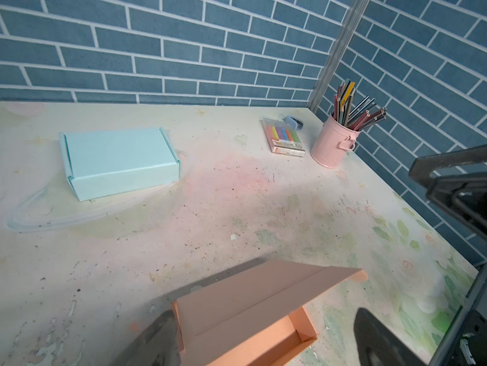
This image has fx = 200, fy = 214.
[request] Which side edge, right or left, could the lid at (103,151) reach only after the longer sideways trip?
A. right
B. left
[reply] A
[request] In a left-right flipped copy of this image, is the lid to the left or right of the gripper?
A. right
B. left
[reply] A
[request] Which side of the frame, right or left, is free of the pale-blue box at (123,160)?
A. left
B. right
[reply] B
